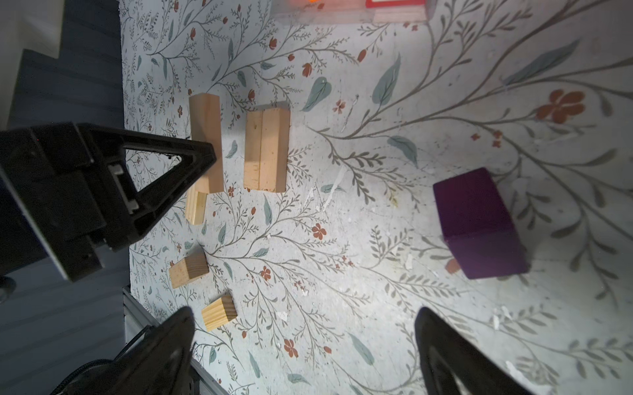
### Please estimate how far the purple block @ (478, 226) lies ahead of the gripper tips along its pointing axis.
About 2.8 centimetres.

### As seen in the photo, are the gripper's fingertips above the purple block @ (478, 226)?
No.

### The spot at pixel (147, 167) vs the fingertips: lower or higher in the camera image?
Higher.

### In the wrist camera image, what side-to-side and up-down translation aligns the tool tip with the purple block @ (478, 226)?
Right 8.6 centimetres, up 2.4 centimetres.

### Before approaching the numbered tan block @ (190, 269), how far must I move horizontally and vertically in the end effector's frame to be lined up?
Left 15.5 centimetres, down 13.7 centimetres.

